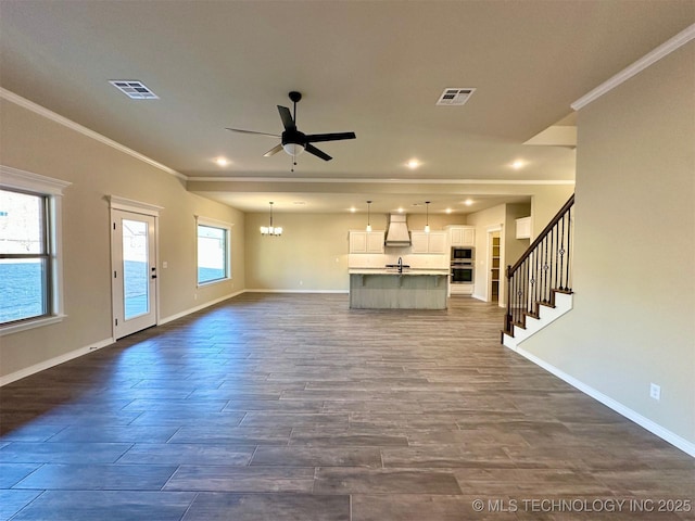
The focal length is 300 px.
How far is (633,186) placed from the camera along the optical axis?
2578 mm

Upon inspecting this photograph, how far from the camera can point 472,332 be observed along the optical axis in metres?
5.39

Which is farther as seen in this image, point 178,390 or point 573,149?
point 573,149

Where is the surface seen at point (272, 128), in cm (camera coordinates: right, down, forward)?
(-98, -171, 388)

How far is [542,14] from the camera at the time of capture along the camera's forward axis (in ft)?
6.57

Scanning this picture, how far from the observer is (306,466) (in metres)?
2.00

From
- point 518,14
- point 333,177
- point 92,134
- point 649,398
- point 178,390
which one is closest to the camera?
point 518,14

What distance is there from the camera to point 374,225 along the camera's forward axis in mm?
10258

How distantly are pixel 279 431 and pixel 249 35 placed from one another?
304 cm

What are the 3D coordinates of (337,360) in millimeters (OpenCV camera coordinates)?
(-135, 1317, 3932)

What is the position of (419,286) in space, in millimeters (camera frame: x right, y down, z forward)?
(1830, 647, 7598)

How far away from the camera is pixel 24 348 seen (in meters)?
3.31

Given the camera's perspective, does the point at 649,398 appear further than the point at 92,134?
No

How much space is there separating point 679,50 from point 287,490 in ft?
13.5

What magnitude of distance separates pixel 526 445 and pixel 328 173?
5.28 meters

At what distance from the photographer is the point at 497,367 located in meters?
3.73

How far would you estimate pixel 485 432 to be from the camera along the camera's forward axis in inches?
93.7

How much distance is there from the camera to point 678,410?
7.26 ft

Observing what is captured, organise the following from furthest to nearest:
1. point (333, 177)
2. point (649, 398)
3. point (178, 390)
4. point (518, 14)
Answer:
point (333, 177)
point (178, 390)
point (649, 398)
point (518, 14)

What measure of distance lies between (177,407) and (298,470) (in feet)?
4.72

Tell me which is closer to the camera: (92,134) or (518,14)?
(518,14)

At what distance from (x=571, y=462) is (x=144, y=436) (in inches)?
122

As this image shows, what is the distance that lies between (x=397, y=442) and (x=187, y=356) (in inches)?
122
